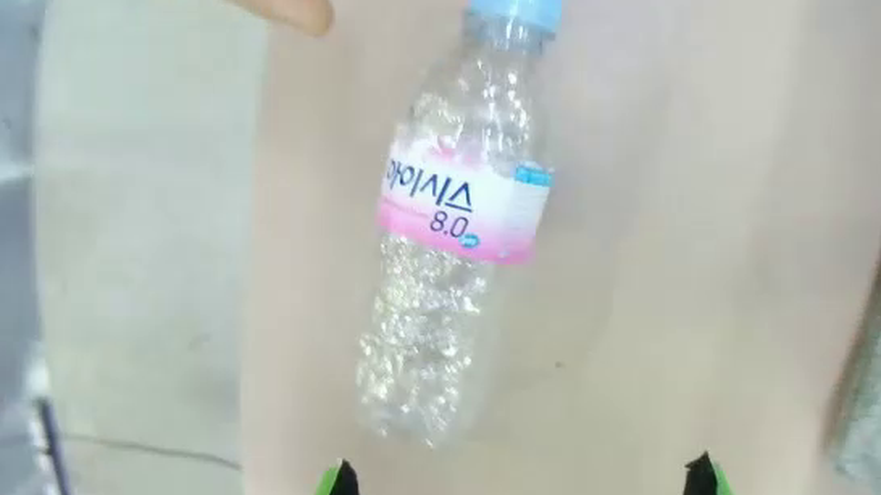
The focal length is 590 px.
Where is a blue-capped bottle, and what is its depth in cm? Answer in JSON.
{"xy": [468, 178], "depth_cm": 17.2}
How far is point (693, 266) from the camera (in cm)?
22.7
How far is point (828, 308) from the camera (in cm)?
22.6
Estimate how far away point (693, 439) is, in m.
0.253
